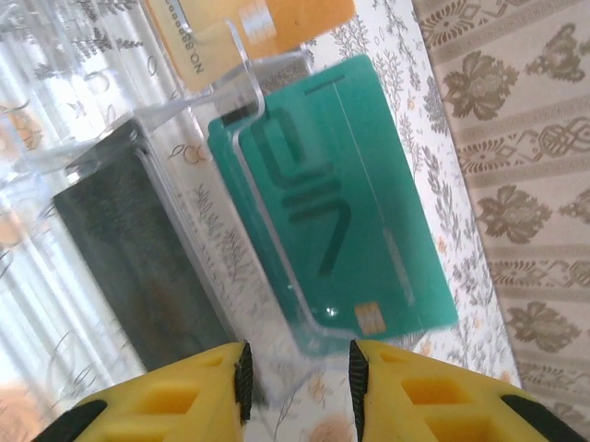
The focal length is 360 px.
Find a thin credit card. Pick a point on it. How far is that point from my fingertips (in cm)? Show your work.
Where the fingertips would meet: at (302, 357), depth ≈ 9.3 cm
Thin credit card: at (324, 157), depth ≈ 10.8 cm
Ahead = object depth − fingertip depth = 10.8 − 9.3 = 1.5 cm
Right of the fingertips ≈ 0.7 cm
Down from the fingertips ≈ -5.5 cm
Total distance = √(ahead² + right² + down²) = √(1.5² + 0.7² + (-5.5)²) = 5.7 cm
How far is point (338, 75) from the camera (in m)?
0.10
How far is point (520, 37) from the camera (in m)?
0.32
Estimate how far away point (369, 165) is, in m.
0.11
